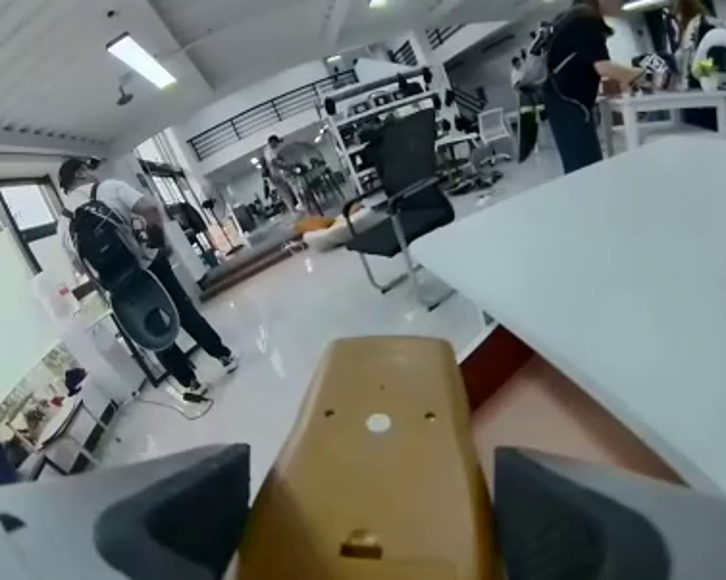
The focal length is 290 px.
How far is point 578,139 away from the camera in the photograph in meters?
1.33

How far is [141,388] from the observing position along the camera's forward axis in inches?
90.23

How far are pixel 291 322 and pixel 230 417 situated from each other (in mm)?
883

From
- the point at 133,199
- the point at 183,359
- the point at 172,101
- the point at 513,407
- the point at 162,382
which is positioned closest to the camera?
the point at 513,407

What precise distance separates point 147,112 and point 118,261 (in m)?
3.17

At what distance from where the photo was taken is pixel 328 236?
3423 mm

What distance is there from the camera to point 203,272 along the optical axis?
4493mm

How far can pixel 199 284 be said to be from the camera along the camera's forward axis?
4232 millimetres

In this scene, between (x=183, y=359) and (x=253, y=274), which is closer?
(x=183, y=359)

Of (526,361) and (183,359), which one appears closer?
(526,361)

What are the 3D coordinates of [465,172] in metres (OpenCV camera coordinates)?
(1.443, -1.689, 3.898)

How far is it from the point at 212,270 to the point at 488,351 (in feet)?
15.89

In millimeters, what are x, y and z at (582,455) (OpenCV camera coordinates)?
(255, 190, 259)

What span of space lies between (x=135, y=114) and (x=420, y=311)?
14.294 ft

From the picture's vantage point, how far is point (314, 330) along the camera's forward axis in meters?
1.93

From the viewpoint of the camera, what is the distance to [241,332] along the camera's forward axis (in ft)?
7.97

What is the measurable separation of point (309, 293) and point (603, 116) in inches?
101.14

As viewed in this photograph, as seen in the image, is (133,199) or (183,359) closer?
(133,199)

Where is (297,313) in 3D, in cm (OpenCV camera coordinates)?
(-52.4, 18.3, 230.1)

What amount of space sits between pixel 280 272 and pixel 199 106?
9.519 feet

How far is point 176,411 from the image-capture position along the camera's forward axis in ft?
5.63

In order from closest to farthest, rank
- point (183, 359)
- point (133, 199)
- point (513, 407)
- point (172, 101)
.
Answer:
1. point (513, 407)
2. point (133, 199)
3. point (183, 359)
4. point (172, 101)

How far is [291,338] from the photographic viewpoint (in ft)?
6.43
